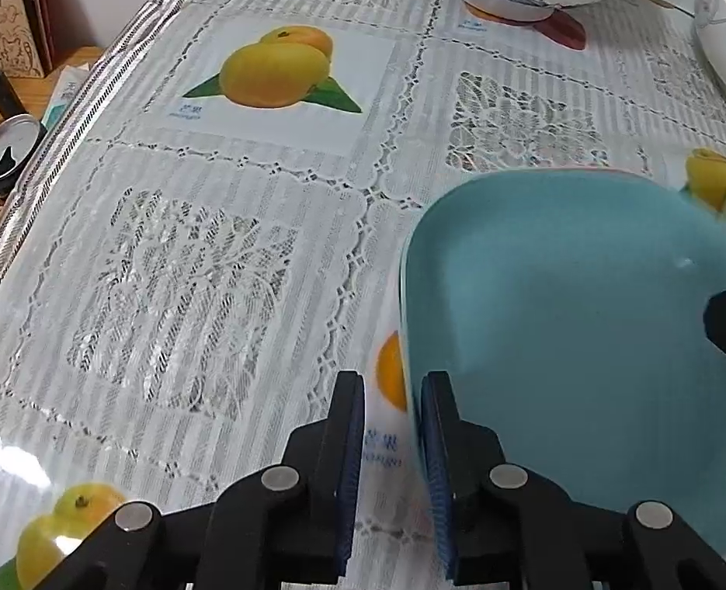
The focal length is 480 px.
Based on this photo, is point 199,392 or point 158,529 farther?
point 199,392

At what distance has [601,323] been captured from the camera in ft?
0.52

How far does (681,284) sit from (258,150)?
0.608 feet

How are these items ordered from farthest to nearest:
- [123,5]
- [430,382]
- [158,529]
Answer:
1. [123,5]
2. [430,382]
3. [158,529]

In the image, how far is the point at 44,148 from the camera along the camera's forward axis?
0.20 meters

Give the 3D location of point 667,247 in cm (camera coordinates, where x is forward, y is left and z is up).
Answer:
(16.2, -12.0, 1.8)

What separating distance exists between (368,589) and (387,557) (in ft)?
0.04

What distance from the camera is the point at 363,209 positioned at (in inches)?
7.50

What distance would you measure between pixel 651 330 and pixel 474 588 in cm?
11.2

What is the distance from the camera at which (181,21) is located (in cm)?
23.7

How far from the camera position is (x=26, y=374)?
0.16 metres

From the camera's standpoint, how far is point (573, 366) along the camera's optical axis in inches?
5.99

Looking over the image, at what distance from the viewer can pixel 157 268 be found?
0.18 meters

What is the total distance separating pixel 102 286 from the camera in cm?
17.3

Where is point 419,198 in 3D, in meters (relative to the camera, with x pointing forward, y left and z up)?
(0.193, -0.023, 0.040)

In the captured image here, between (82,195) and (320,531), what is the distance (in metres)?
0.19

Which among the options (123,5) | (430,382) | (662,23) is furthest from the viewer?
(123,5)

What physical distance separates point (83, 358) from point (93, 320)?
1.6 centimetres

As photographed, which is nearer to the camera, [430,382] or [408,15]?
[430,382]

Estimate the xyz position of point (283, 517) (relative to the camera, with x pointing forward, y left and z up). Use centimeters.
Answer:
(7.2, 1.3, -3.6)

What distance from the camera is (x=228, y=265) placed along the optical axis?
0.586 ft

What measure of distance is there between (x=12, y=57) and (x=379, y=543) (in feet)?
2.14
